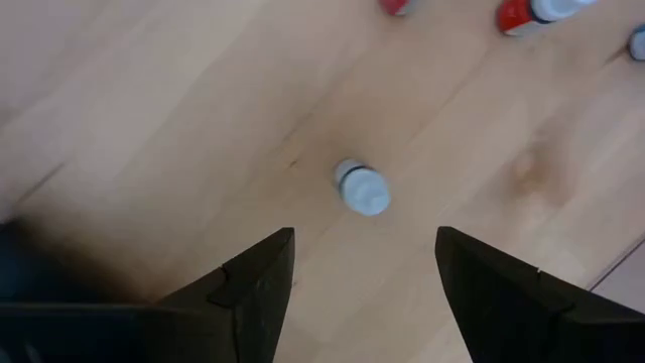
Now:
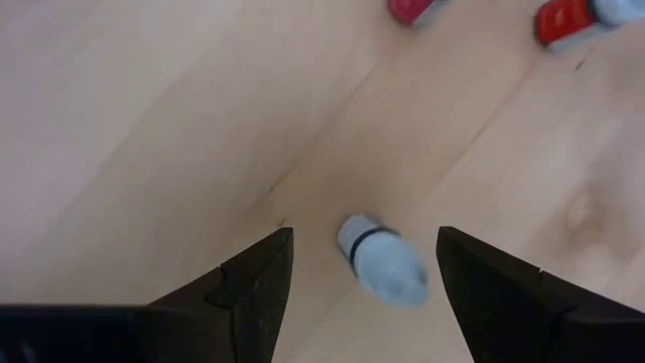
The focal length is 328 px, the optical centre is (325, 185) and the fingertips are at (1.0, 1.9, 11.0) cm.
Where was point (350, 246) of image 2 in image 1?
[340, 178]
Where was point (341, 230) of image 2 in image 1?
[336, 169]
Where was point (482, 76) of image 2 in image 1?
[451, 56]
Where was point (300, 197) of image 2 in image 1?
[306, 145]
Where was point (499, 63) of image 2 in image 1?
[465, 46]
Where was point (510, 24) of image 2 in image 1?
[476, 15]
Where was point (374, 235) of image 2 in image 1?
[358, 170]
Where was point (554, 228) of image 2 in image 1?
[503, 179]
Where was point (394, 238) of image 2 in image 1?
[374, 174]
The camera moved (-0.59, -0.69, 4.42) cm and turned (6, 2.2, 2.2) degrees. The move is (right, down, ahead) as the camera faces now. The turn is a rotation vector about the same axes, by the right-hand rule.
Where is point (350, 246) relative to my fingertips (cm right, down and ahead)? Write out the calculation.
Same point in image 1: (340, 178)
Lens distortion: small
Corrected for the turn = (340, 178) rotated by (-6, -2.2, -2.2) degrees = (328, 212)
Disparity in y = 212 - 246 = -34 px
Pixels from centre = 212 - 185 = 27 px
Depth = (focal length × move down - pixels from centre × move ahead) / disparity = (328 × (-0.69) - 27 × 4.42) / (-34) = (-226.32 - 119.34) / (-34) = -345.66 / (-34) = 10.2 cm
Right of the camera = (x - centre x) × depth / focal length = (350 - 325) × 10.2 / 328 = 0.8 cm
Down from the camera = (y - centre y) × depth / focal length = (246 - 185) × 10.2 / 328 = 1.9 cm
From the fingertips = (right, down, depth) - fingertips = (0.8, 1.9, 10.2) - (1.0, 1.9, 11.0) = (-0.2, 0.0, -0.8) cm
Would the fingertips close on that exact spot? yes
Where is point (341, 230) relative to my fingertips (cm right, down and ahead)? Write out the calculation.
Same point in image 1: (336, 169)
Lens distortion: small
Corrected for the turn = (336, 169) rotated by (-6, -2.2, -2.2) degrees = (323, 203)
Disparity in y = 203 - 230 = -27 px
Pixels from centre = 203 - 185 = 18 px
Depth = (focal length × move down - pixels from centre × move ahead) / disparity = (328 × (-0.69) - 18 × 4.42) / (-27) = (-226.32 - 79.56) / (-27) = -305.88 / (-27) = 11.3 cm
Right of the camera = (x - centre x) × depth / focal length = (341 - 325) × 11.3 / 328 = 0.6 cm
Down from the camera = (y - centre y) × depth / focal length = (230 - 185) × 11.3 / 328 = 1.6 cm
From the fingertips = (right, down, depth) - fingertips = (0.6, 1.6, 11.3) - (1.0, 1.9, 11.0) = (-0.4, -0.3, 0.3) cm
Would the fingertips close on that exact spot? yes
